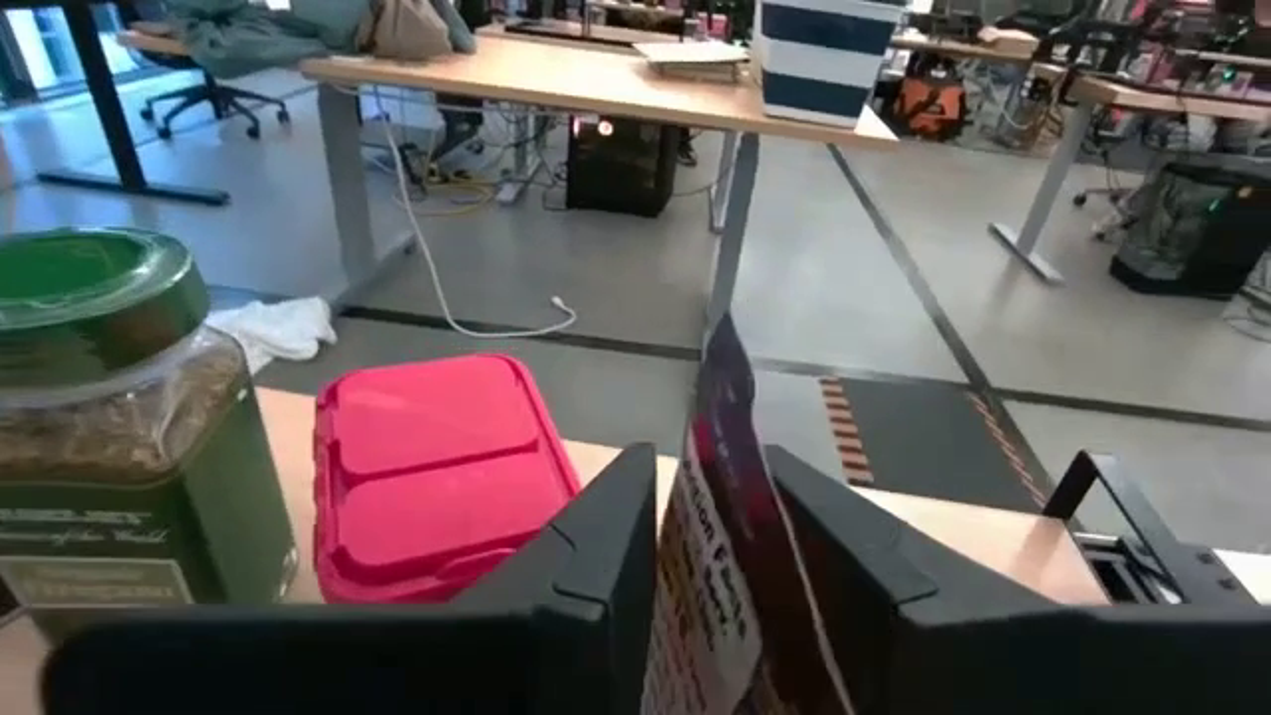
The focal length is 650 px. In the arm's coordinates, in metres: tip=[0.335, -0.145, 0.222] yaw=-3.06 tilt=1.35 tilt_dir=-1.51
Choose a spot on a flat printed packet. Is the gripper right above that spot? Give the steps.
Flat printed packet: pixel (725, 527)
Going straight down, the gripper lands at: (710, 470)
Offset right in the image ~ -0.001 m
Offset up in the image ~ -0.021 m
Image right, in the arm's axes = (cos(yaw), sin(yaw)) = (cos(-3.06), sin(-3.06)) = (-0.997, -0.082)
Image up, in the arm's axes = (-sin(yaw), cos(yaw)) = (0.082, -0.997)
Move = offset right * image right + offset up * image up = -0.001 * (-0.997, -0.082) + (-0.021) * (0.082, -0.997) = (-0.001, 0.021) m
New position = tip + move = (0.335, -0.145) + (-0.001, 0.021) = (0.334, -0.124) m
Length of the move = sqrt((-0.001)**2 + 0.021**2) = 0.021 m
Lined up (within 0.02 m)? 0.021 >= 0.02, so no
